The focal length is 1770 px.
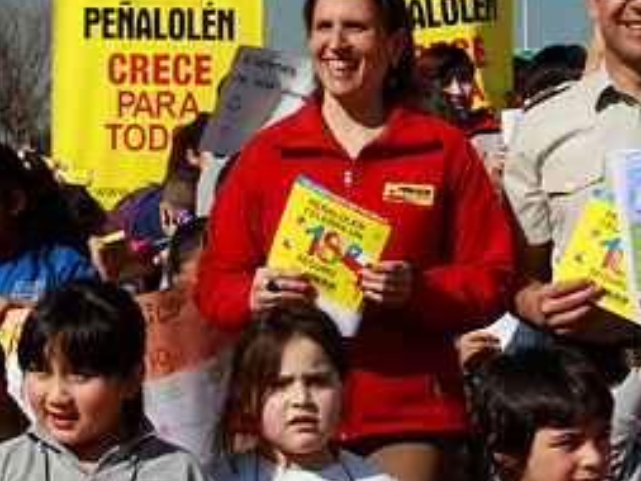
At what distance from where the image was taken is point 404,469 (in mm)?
4369

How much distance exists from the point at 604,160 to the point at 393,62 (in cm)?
61

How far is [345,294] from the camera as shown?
4256mm

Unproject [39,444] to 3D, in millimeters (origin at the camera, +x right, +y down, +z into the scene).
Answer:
(-624, 453, 3908)

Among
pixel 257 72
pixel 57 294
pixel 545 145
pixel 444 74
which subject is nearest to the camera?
pixel 57 294

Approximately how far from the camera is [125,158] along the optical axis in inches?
357

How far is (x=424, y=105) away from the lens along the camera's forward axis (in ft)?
18.5

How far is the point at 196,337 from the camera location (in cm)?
463

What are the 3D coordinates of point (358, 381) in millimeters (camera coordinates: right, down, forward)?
(95, 351, 4400)

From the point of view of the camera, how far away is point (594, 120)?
15.3 feet

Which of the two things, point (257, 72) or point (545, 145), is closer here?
point (545, 145)

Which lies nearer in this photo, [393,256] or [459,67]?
[393,256]

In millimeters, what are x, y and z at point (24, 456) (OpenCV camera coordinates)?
(-655, 479, 3890)

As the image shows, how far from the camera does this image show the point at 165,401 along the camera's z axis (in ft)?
14.8

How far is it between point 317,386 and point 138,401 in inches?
16.6

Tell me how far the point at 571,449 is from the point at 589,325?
0.69 m

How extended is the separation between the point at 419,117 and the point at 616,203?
26.4 inches

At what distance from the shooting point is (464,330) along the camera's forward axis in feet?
14.5

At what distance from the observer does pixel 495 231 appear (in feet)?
15.0

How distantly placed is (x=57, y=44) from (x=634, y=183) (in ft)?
17.3

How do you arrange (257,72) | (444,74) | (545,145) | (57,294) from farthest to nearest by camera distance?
(444,74), (257,72), (545,145), (57,294)

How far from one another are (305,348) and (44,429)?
2.01ft

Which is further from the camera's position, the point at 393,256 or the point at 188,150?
the point at 188,150
